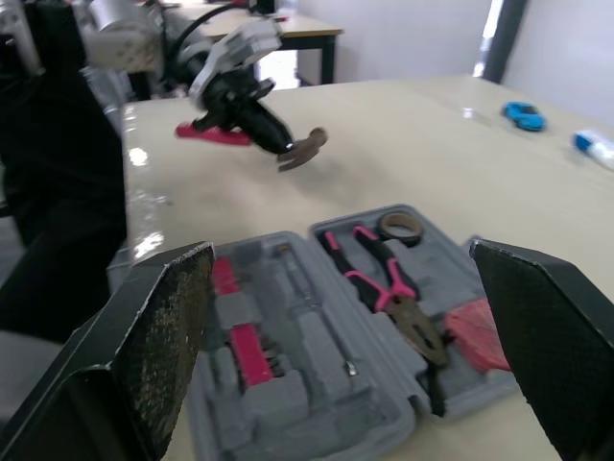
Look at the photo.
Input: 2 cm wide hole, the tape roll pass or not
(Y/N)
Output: N.
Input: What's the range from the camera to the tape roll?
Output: 35.1 cm.
